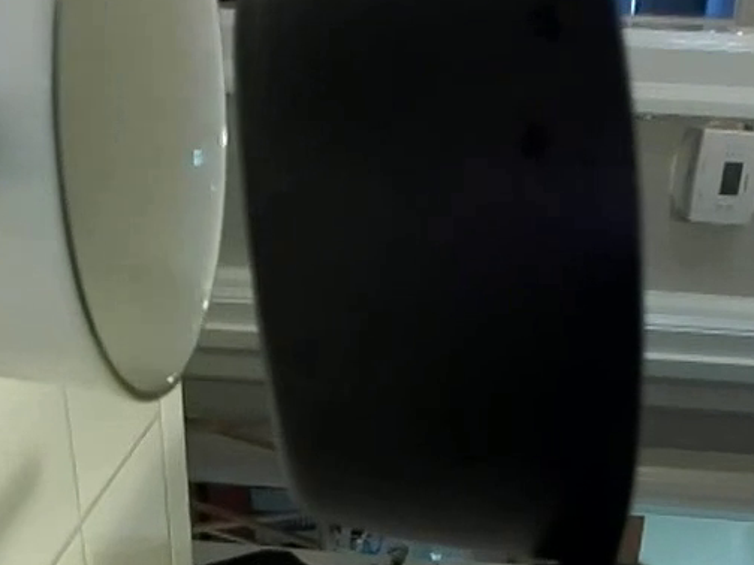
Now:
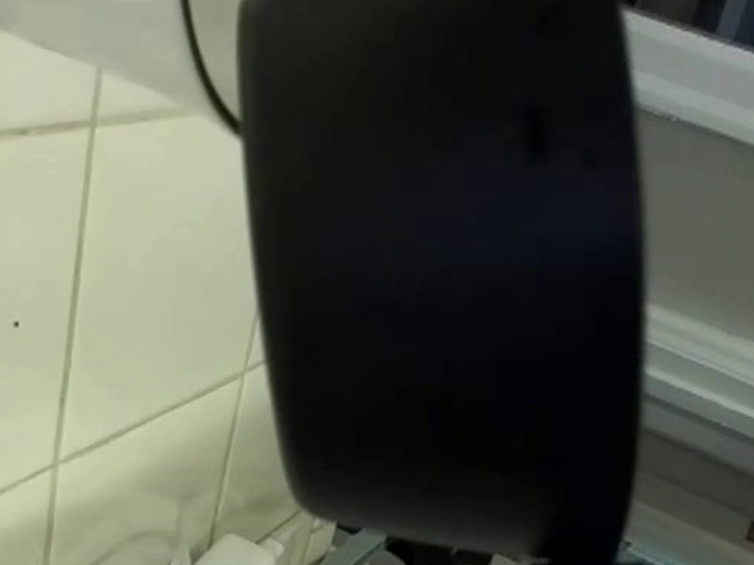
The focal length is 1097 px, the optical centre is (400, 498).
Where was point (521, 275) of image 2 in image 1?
moved
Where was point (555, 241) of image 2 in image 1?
moved
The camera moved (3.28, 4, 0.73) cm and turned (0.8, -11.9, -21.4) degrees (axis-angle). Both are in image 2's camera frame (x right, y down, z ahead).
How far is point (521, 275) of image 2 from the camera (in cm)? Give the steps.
Same point in image 1: it moved, so can't triangulate
Depth by eye: about 11.8 cm
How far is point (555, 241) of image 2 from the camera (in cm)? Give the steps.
Same point in image 1: it moved, so can't triangulate
Depth by eye: about 11.7 cm
